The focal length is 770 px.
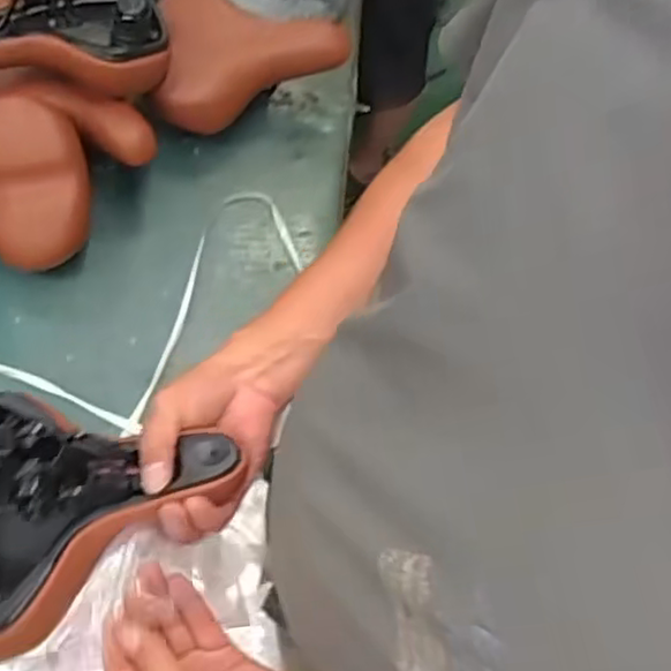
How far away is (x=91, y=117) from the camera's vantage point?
33.12 inches

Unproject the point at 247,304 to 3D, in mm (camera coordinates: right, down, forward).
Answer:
(-111, -36, 903)

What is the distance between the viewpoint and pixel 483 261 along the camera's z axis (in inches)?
11.64

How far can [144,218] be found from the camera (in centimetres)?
93.1

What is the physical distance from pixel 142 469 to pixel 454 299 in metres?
0.280

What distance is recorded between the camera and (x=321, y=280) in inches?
22.12

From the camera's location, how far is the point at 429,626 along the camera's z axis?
0.314m

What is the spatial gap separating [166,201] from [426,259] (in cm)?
67.7

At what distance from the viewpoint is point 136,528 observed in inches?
19.43

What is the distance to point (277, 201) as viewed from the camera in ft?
3.145

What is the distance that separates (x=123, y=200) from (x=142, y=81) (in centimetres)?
15.5

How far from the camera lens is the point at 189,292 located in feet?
2.924

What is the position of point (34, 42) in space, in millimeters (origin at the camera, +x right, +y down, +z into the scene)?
(-323, -312, 781)

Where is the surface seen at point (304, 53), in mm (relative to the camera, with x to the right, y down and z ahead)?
(-45, -334, 929)

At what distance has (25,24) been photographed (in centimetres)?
78.8
